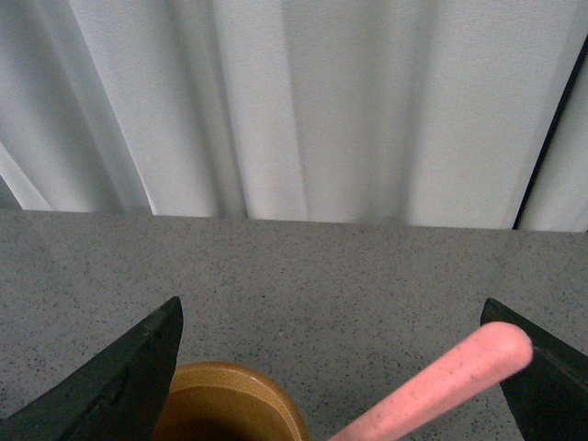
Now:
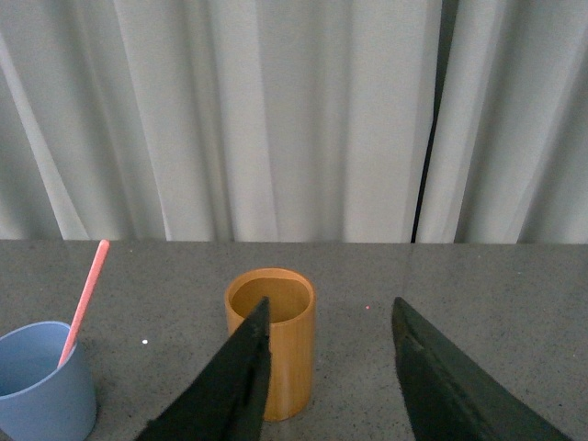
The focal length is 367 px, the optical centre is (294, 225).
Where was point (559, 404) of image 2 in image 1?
out of view
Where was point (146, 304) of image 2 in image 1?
[98, 325]
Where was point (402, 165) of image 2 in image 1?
[525, 101]
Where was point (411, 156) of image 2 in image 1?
[545, 83]
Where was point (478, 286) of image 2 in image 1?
out of view
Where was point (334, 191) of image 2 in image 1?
[397, 147]
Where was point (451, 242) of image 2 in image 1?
[584, 231]
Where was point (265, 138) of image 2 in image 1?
[281, 54]
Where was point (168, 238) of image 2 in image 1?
[154, 213]
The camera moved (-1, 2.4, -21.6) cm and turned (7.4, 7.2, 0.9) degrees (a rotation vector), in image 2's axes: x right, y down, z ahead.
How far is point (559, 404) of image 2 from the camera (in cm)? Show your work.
Match in image 1: out of view, so can't triangulate
Depth: about 36.8 cm
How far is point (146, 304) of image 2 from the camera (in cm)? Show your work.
Match in image 1: (98, 325)
Lens distortion: small
Without the rotation = (98, 325) rotated by (-7.4, -7.2, -0.9) degrees = (25, 393)
Disparity in x = 25 - 146 = -121 px
Pixels from centre = 25 - 294 = -269 px
Depth = (focal length * move right - pixels from centre * move ahead) / disparity = (367 * (-1) - (-269) * (-21.6)) / (-121) = (-367 - 5810.4) / (-121) = -6177.4 / (-121) = 51.1 cm
